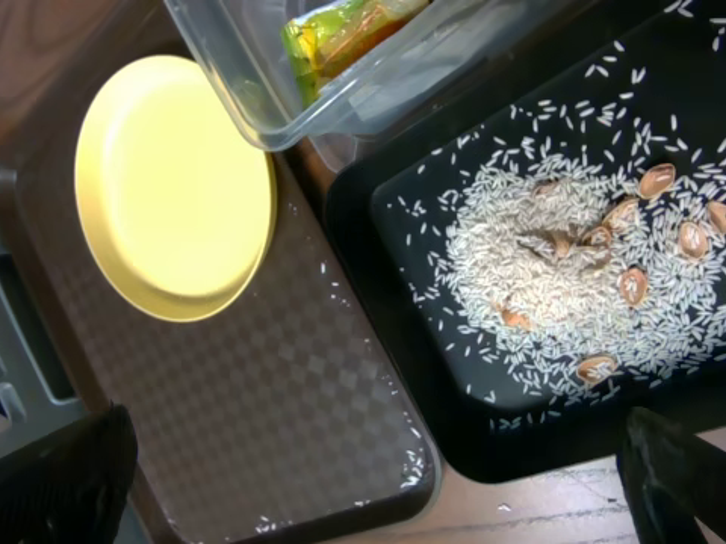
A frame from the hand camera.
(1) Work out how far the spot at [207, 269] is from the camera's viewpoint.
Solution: The z-distance from the camera to the spot at [207, 269] is 36.4 cm.
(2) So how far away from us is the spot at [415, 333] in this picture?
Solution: From the lens, the spot at [415, 333] is about 29.9 cm away.
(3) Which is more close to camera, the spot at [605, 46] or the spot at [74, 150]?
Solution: Depth-wise, of the spot at [605, 46] and the spot at [74, 150], the nearer is the spot at [605, 46].
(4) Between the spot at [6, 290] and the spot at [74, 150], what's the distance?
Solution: The spot at [74, 150] lies at a distance from the spot at [6, 290] of about 14.3 cm.
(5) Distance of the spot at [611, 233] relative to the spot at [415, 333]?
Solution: The distance from the spot at [415, 333] to the spot at [611, 233] is 12.2 cm.
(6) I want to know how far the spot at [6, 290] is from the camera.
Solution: The z-distance from the camera to the spot at [6, 290] is 43.4 cm.
